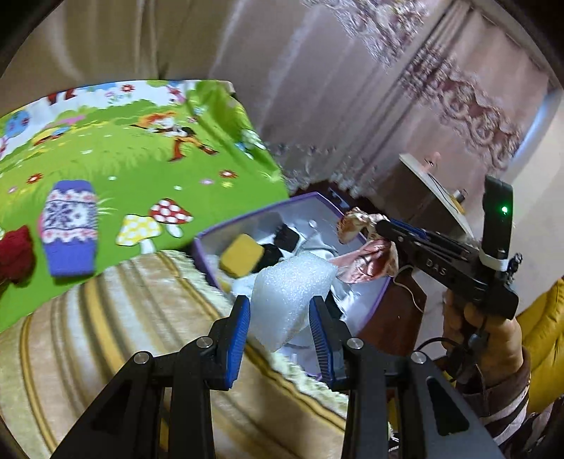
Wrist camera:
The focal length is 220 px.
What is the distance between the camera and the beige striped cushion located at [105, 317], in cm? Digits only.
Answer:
12
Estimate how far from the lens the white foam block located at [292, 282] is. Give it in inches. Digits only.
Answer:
4
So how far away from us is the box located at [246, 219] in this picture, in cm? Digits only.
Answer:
34
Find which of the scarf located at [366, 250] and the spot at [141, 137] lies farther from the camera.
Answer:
spot at [141, 137]
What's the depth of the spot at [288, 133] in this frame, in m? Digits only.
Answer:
0.93
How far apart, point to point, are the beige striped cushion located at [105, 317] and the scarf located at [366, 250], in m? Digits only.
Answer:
0.25
